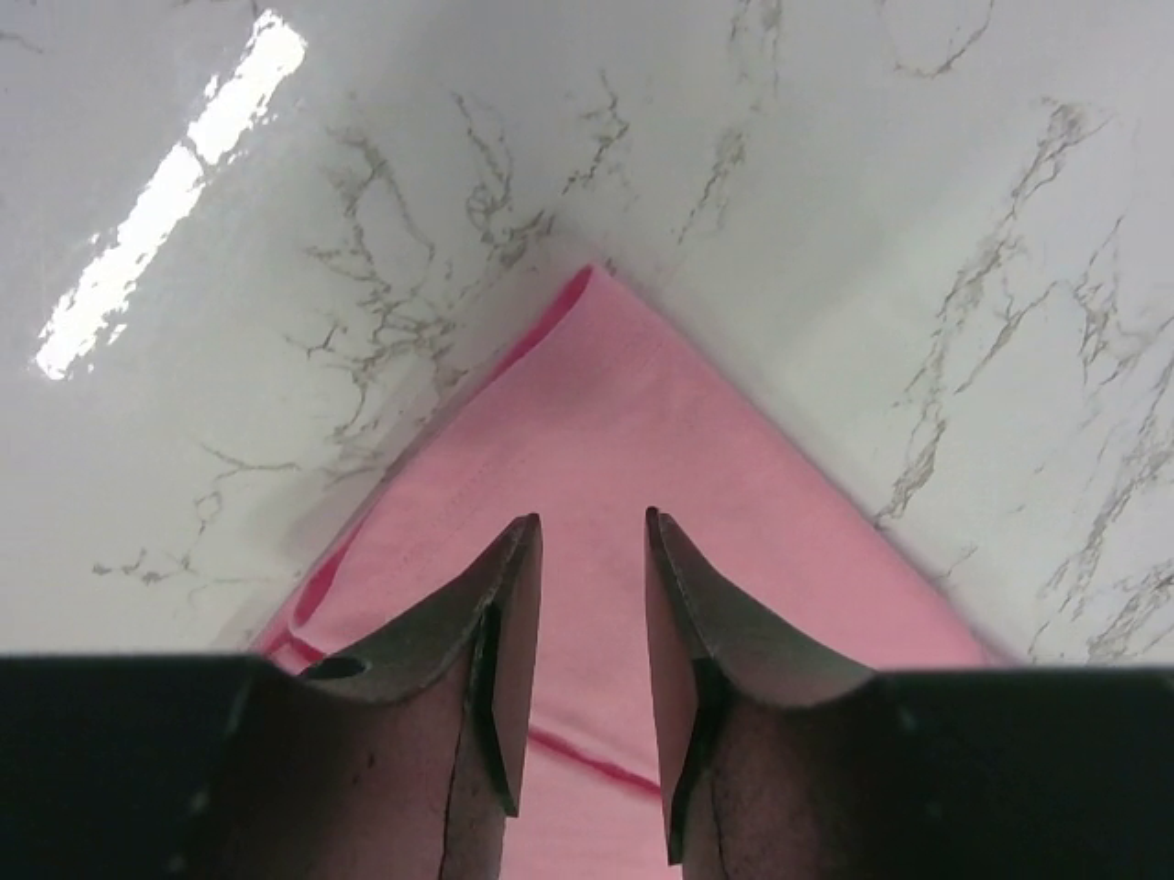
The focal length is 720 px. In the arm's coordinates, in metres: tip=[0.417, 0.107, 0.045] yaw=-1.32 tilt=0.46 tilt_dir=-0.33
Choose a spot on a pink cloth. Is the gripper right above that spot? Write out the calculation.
Pink cloth: pixel (606, 422)
Spot straight below the gripper: (554, 455)
Offset right in the image ≈ 0.013 m
Offset up in the image ≈ 0.008 m
Image right, in the arm's axes = (cos(yaw), sin(yaw)) = (cos(-1.32), sin(-1.32)) = (0.248, -0.969)
Image up, in the arm's axes = (-sin(yaw), cos(yaw)) = (0.969, 0.248)
Move = offset right × image right + offset up × image up = 0.013 × (0.248, -0.969) + 0.008 × (0.969, 0.248) = (0.011, -0.011) m
Target = tip + move = (0.417, 0.107) + (0.011, -0.011) = (0.428, 0.096) m
Length of the move = √(0.011² + (-0.011)²) = 0.016 m
Lined up (within 0.02 m)? 0.016 < 0.02, so yes
